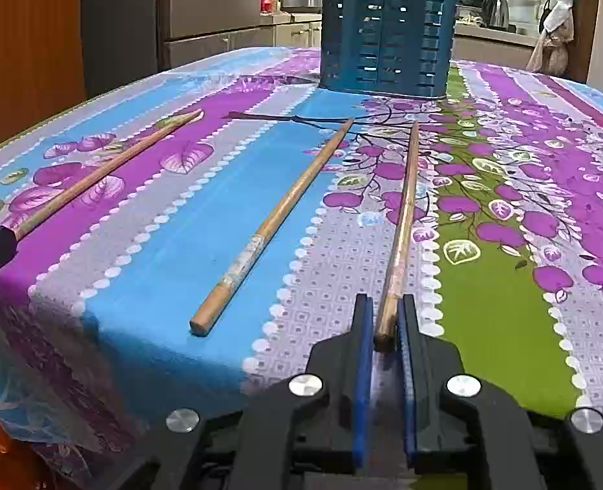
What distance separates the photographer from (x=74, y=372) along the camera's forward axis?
152 mm

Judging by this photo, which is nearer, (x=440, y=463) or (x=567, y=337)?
(x=440, y=463)

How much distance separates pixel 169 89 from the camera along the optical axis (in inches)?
18.37

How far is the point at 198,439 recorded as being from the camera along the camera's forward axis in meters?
0.07

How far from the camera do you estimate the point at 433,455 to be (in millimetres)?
66

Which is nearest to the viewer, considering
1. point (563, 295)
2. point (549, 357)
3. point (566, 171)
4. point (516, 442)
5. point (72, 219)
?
point (516, 442)

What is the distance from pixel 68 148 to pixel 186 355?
0.28 m

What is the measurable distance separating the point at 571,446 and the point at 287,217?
159 millimetres

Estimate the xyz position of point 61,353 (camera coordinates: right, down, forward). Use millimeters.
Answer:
(-111, 50, 151)

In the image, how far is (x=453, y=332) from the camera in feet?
0.41

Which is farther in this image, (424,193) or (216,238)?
(424,193)

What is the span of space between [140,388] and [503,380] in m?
0.13

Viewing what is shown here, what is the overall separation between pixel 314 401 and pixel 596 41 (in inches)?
67.66

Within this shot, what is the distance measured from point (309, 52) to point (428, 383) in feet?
2.48

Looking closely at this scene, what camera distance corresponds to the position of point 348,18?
37.1cm

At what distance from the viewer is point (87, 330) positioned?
0.14 meters

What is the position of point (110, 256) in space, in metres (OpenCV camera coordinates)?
(-0.090, 0.007, 0.170)

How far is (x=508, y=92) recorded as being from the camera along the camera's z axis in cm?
45.2

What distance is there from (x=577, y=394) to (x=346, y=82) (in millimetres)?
390

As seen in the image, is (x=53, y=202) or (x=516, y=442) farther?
(x=53, y=202)

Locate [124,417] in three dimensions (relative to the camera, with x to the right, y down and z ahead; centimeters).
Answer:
(-8.0, 7.4, 14.9)

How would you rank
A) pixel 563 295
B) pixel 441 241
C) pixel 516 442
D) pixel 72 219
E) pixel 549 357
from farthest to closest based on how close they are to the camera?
pixel 72 219
pixel 441 241
pixel 563 295
pixel 549 357
pixel 516 442

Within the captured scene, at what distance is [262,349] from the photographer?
0.13m
